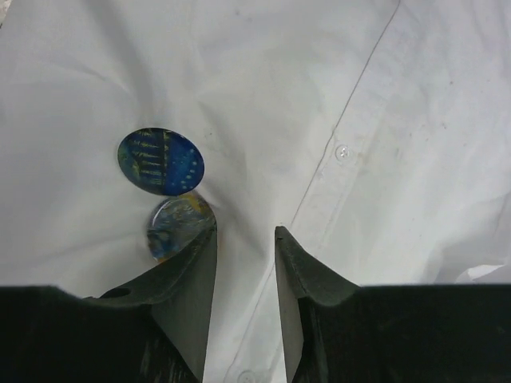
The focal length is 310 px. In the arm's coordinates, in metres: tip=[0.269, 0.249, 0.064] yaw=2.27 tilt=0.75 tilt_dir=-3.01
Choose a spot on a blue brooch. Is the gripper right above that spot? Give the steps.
Blue brooch: pixel (160, 161)
Where the gripper would land: (212, 207)
Offset right in the image ≈ -0.028 m
Offset up in the image ≈ 0.030 m
Image right, in the arm's axes = (cos(yaw), sin(yaw)) = (cos(2.27), sin(2.27)) = (-0.644, 0.765)
Image up, in the arm's axes = (-sin(yaw), cos(yaw)) = (-0.765, -0.644)
Move = offset right × image right + offset up × image up = -0.028 × (-0.644, 0.765) + 0.030 × (-0.765, -0.644) = (-0.005, -0.041) m
Target = tip + move = (0.269, 0.249) + (-0.005, -0.041) = (0.264, 0.208) m
Distance to move = √((-0.005)² + (-0.041)²) = 0.041 m
Lined up (within 0.02 m)? 0.041 ≥ 0.02, so no
